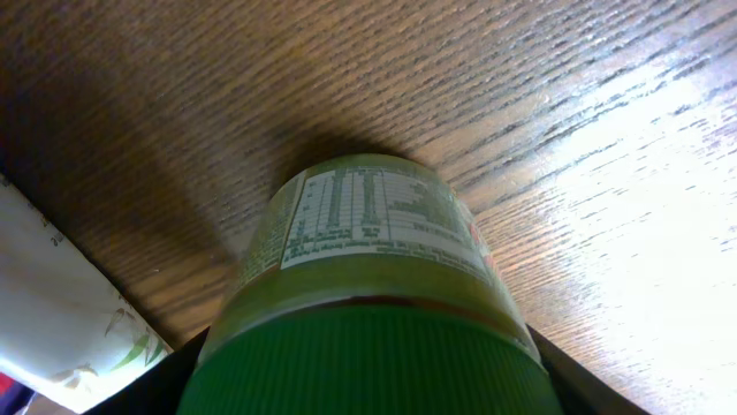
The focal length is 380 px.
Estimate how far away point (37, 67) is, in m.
0.095
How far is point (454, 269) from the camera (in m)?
0.071
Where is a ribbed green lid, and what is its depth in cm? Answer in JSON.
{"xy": [349, 359], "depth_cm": 5.3}
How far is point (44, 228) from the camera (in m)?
0.112
